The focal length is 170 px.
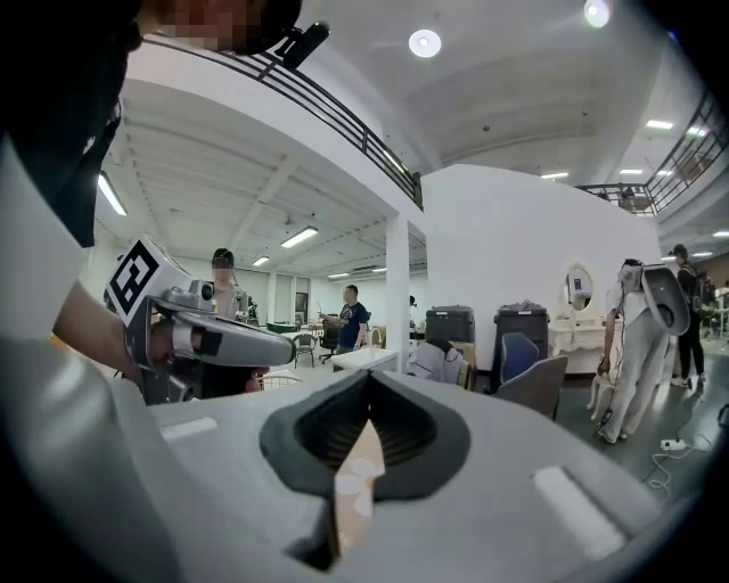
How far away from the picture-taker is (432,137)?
4.138 metres

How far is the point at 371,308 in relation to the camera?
594.5cm

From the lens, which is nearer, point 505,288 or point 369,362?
point 369,362

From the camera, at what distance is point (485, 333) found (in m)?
2.160

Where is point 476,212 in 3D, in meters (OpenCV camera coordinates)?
(1.743, -1.203, 2.369)

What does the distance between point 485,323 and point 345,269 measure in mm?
4372

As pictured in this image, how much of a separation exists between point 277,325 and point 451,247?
547.2 cm

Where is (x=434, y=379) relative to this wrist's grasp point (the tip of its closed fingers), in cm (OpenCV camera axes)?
(58.6, 76.1, 123.4)

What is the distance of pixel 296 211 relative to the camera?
251.7 centimetres

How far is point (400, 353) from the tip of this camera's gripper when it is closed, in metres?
2.138

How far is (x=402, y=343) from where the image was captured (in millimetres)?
2064

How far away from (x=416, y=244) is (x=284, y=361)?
4.203m

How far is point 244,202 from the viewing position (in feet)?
7.001

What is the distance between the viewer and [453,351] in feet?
4.316

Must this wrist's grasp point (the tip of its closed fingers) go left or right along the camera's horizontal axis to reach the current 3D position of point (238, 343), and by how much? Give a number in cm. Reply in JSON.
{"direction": "left", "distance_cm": 9.2}

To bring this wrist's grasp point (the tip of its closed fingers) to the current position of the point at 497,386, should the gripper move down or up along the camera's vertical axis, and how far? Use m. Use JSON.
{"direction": "down", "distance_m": 1.036}

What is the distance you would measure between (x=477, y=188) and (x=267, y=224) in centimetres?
382.9

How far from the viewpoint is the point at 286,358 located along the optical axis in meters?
0.130

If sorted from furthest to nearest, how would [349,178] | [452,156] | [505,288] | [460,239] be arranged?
1. [452,156]
2. [460,239]
3. [505,288]
4. [349,178]

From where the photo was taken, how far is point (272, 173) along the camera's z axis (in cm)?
168.1

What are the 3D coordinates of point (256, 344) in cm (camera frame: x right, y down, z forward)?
(-8.7, 4.5, 11.7)

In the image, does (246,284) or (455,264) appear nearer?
(455,264)

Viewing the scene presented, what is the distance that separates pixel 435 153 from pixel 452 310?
18.068 feet

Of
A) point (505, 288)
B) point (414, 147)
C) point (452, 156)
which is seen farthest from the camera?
point (452, 156)

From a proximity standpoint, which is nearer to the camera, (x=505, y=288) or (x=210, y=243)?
(x=505, y=288)

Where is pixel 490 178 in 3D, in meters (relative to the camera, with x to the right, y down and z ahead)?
(2.043, -1.826, 2.229)

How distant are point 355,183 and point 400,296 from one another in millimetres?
1432
